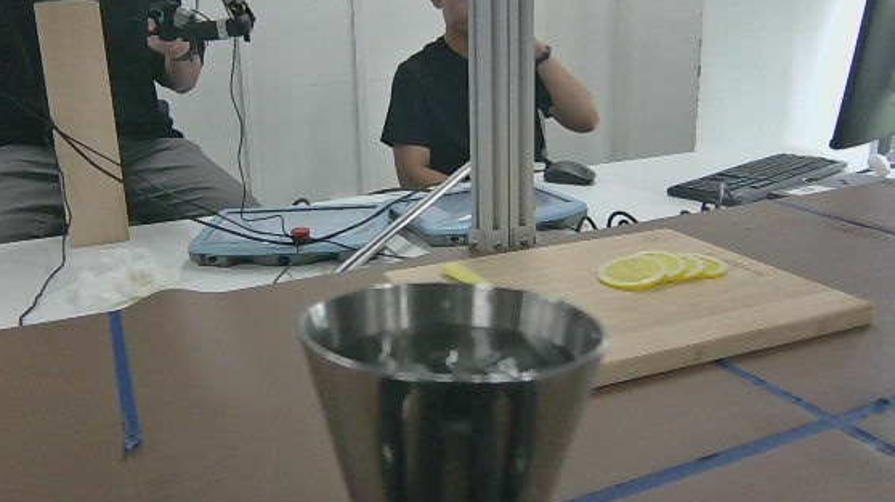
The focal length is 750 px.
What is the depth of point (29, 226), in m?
1.371
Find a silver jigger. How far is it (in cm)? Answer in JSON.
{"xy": [451, 385], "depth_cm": 12.5}
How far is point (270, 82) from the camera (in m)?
2.629
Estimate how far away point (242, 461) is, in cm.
44.2
